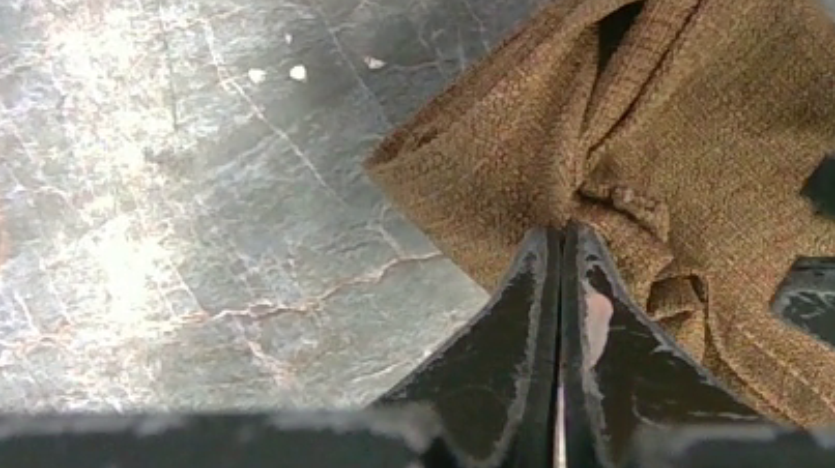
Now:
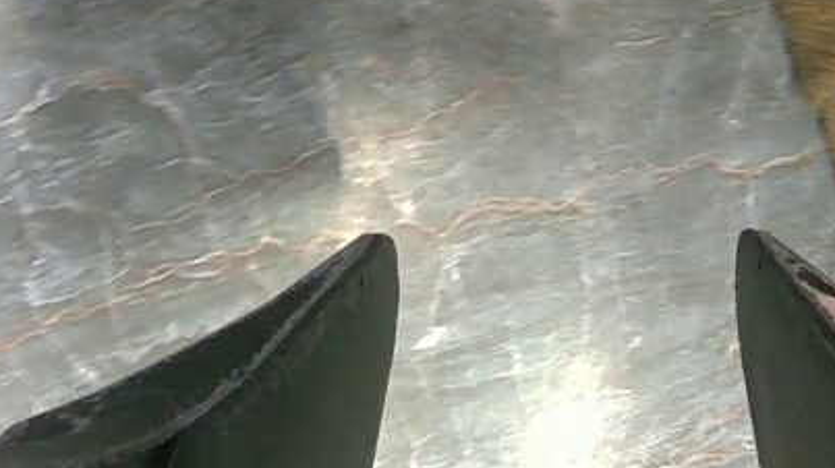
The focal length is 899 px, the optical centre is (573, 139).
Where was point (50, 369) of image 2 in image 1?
out of view
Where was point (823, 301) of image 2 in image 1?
on the gripper
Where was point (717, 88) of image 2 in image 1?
hidden
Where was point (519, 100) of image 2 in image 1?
hidden
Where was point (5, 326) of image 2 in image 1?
out of view
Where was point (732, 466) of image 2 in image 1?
out of view
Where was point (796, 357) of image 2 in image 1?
on the gripper
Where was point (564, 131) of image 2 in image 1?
out of view
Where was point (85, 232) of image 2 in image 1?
out of view
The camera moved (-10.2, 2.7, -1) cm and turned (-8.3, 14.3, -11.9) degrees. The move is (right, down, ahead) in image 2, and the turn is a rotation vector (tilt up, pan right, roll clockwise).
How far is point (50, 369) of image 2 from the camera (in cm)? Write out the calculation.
Match in image 1: out of view, so can't triangulate
Depth ≈ 15.3 cm
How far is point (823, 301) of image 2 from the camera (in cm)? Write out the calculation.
Match in image 1: it moves with the camera, so can't triangulate
Depth ≈ 10.8 cm
